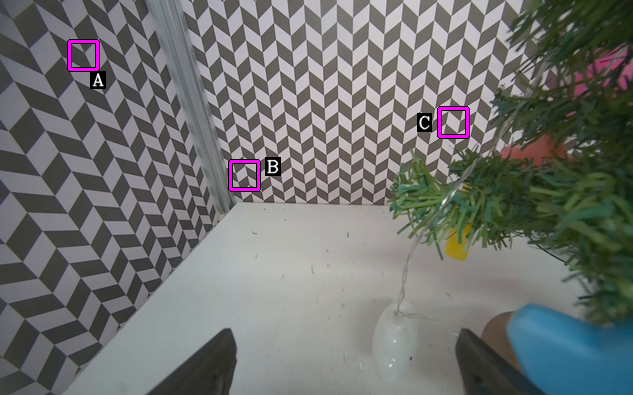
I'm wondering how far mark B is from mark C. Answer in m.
I get 0.466 m.
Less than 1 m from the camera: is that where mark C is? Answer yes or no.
Yes
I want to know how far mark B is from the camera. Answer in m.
It's about 0.529 m away.
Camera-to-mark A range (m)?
The camera is 0.272 m from mark A.
